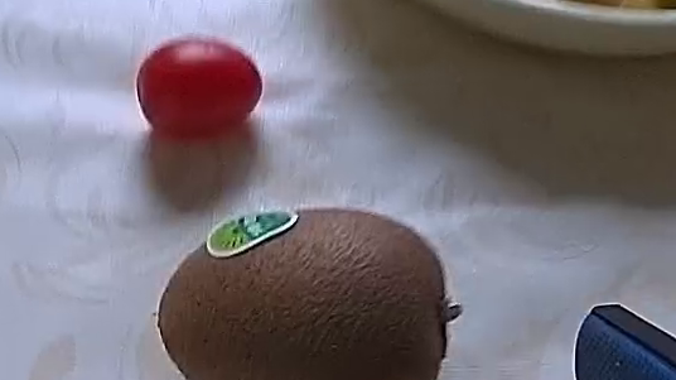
Question: Can you tell how far the cherry tomato is from the camera? Measure in centimetres. Leave out the unit.
Answer: 25.2

Question: Which object, the bowl or the kiwi, has more distance to the camera?
Answer: bowl

Question: Does the cherry tomato stretch wider than 2 cm?
Answer: yes

